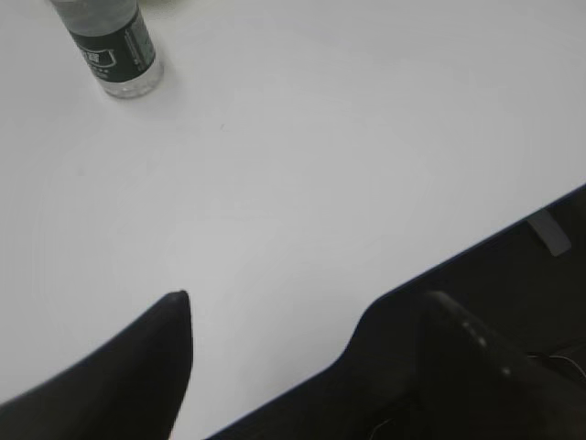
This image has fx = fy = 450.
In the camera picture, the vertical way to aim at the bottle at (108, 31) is up.
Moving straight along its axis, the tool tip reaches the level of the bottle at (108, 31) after 10.4 inches.
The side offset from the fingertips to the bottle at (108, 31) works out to 5.6 inches left.
